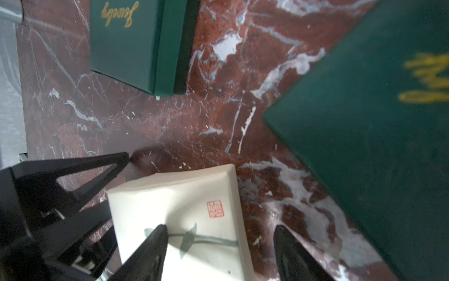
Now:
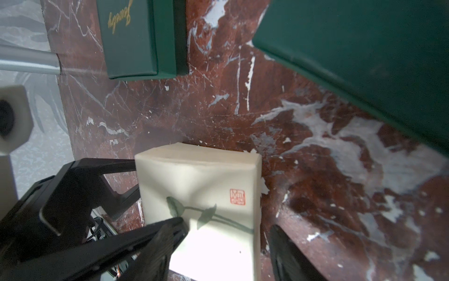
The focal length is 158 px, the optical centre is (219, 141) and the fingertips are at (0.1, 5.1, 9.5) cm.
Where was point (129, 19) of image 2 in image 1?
[130, 23]
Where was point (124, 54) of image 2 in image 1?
[115, 55]
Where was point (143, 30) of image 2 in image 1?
[144, 43]
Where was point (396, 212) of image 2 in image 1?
[345, 279]
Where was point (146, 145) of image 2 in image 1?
[122, 145]
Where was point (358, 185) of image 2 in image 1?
[320, 250]
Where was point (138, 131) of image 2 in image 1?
[114, 127]
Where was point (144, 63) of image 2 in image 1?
[141, 77]
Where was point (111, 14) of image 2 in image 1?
[108, 5]
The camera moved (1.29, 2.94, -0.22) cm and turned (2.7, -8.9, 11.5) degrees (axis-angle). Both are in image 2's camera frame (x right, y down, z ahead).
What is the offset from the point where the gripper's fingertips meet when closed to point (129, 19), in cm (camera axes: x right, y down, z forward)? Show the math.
Match in image 1: (130, 23)
Lens distortion: small
Without the rotation = (130, 23) rotated by (-2.7, 8.9, -11.5) degrees = (144, 58)
Disparity in y = 58 - 19 = 39 px
Pixels from centre = 58 - 141 = -83 px
Depth = (focal length · move down - pixels from centre · move ahead) / disparity = (158 · 2.94 - (-83) · (-0.22)) / 39 = (464.52 - 18.26) / 39 = 446.26 / 39 = 11.4 cm
Right of the camera ≈ -6.4 cm
Down from the camera ≈ -8.1 cm
Offset = (right, down, depth) - fingertips = (-6.4, -8.1, 11.4) - (0.1, 5.1, 9.5) = (-6.5, -13.2, 1.9) cm
Would the fingertips close on that exact spot? no
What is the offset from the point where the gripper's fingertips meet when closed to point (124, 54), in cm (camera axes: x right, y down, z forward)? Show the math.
Match in image 1: (115, 55)
Lens distortion: small
Without the rotation = (115, 55) rotated by (-2.7, 8.9, -11.5) degrees = (136, 89)
Disparity in y = 89 - 54 = 35 px
Pixels from centre = 89 - 141 = -52 px
Depth = (focal length · move down - pixels from centre · move ahead) / disparity = (158 · 2.94 - (-52) · (-0.22)) / 35 = (464.52 - 11.44) / 35 = 453.08 / 35 = 12.9 cm
Right of the camera ≈ -7.7 cm
Down from the camera ≈ -6.6 cm
Offset = (right, down, depth) - fingertips = (-7.7, -6.6, 12.9) - (0.1, 5.1, 9.5) = (-7.8, -11.7, 3.4) cm
Would the fingertips close on that exact spot? no
